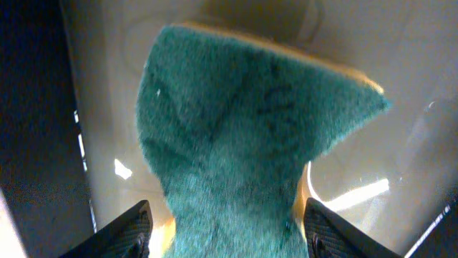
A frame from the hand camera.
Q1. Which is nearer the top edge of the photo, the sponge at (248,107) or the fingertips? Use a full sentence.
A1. The sponge at (248,107) is closer to the top edge than the fingertips.

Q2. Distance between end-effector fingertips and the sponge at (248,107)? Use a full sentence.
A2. The sponge at (248,107) lies roughly 4.8 cm from the fingertips.

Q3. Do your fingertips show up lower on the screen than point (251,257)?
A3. No.

